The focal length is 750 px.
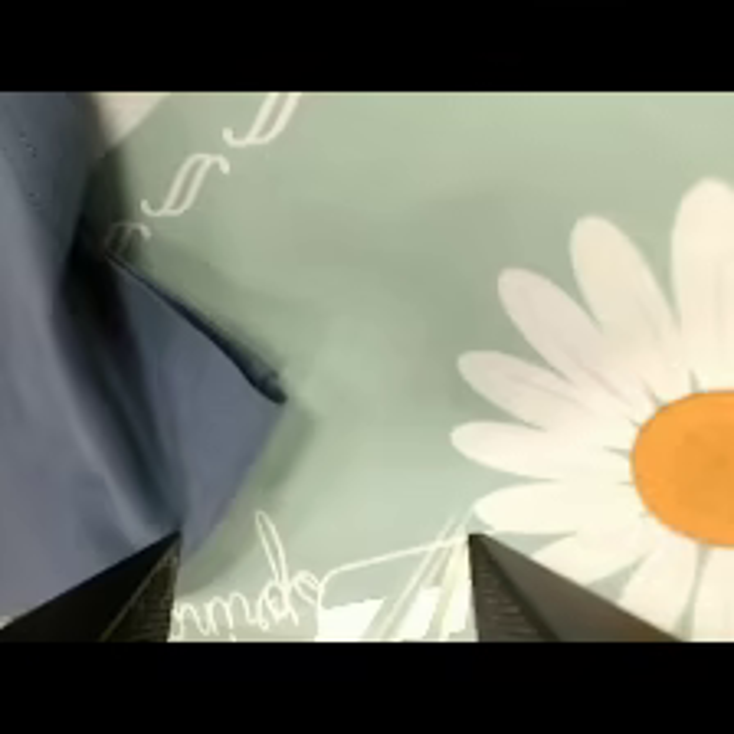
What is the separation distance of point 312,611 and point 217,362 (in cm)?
10.1

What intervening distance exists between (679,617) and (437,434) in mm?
78

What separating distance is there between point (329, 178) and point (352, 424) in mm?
70

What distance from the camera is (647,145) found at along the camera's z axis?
147 millimetres

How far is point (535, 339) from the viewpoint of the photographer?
178 mm

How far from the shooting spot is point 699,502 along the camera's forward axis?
178 millimetres

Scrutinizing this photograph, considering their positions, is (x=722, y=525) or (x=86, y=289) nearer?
(x=722, y=525)

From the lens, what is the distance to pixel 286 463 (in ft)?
0.787

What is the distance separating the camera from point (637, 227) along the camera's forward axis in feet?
0.512

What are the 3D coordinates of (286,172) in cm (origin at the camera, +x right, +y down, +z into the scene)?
(-0.8, -6.0, 18.9)

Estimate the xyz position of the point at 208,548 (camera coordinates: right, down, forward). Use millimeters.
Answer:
(-42, 53, 283)

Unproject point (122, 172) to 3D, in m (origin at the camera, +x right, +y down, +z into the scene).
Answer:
(-0.056, -0.067, 0.213)

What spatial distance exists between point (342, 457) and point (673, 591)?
96 millimetres

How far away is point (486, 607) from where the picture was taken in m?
0.181

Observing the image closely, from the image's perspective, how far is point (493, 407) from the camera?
0.193 meters

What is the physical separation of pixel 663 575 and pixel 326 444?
0.322 ft

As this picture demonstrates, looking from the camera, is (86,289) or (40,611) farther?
(86,289)

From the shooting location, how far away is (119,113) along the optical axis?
0.204 meters

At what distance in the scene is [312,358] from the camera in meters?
0.214
